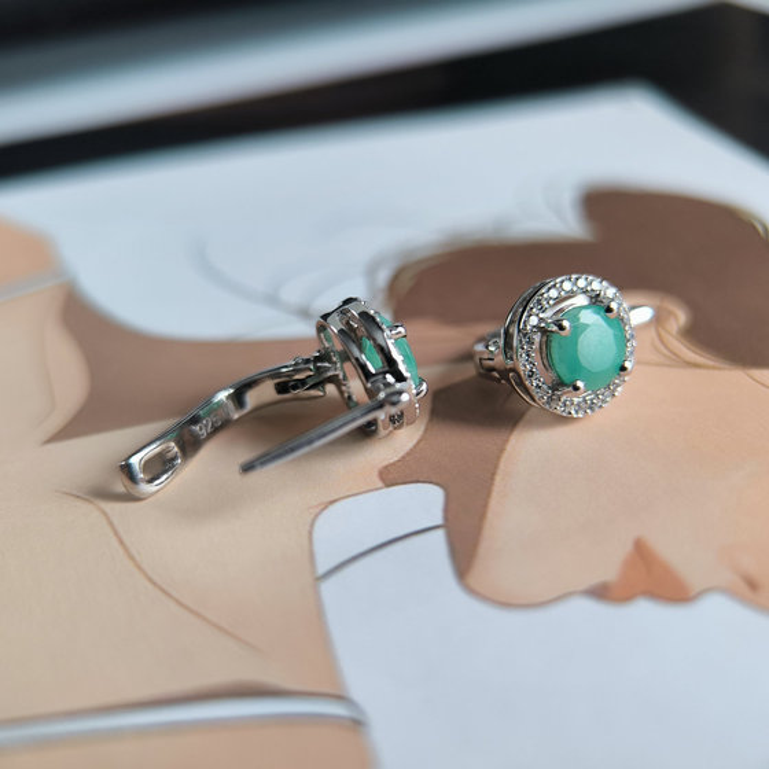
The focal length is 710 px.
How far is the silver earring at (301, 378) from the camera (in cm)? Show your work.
Opposite edges: (135, 497), (385, 316)
True span ≈ 2.2 cm
Span in pixels = √((385 − 135)² + (497 − 316)²) = 309 px
Distance from the camera = focal length × true span / span in pixels = 710 × 2.2 / 309 = 5.1 cm
